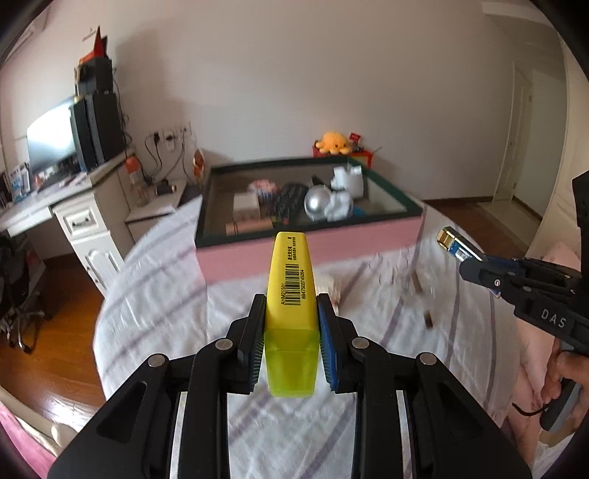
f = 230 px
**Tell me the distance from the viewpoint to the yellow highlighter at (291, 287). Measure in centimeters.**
Its depth is about 11.2cm.

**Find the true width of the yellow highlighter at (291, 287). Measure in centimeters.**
About 2.4cm.

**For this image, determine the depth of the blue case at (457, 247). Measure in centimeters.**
The camera is 15.0cm from the blue case at (457, 247).

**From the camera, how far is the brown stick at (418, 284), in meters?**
It's 0.213m away.

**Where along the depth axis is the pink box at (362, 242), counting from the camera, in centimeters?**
Roughly 25.6cm.

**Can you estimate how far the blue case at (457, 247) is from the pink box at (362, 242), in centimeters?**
It's about 11.9cm.

